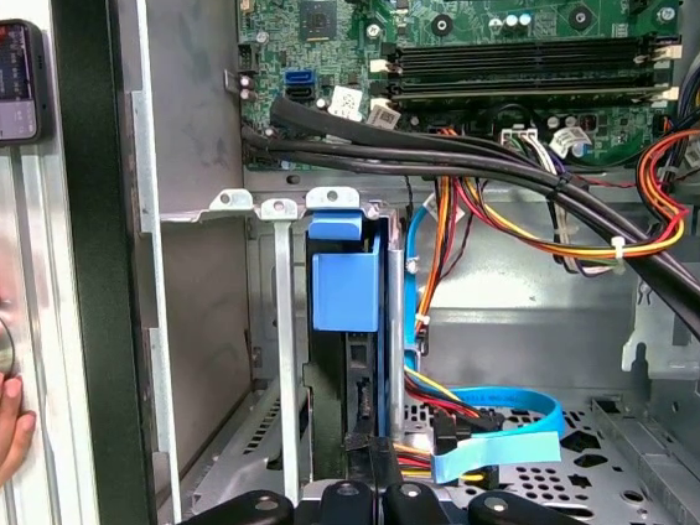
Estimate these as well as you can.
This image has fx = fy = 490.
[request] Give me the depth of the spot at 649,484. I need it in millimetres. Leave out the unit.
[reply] 227
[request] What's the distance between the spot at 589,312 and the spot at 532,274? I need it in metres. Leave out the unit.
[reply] 0.043
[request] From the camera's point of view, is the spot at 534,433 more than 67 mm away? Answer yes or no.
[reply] yes
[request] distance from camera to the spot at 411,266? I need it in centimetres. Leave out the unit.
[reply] 24.0
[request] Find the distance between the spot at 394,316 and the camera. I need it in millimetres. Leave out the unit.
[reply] 173
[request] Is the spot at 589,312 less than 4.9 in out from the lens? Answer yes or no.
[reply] no
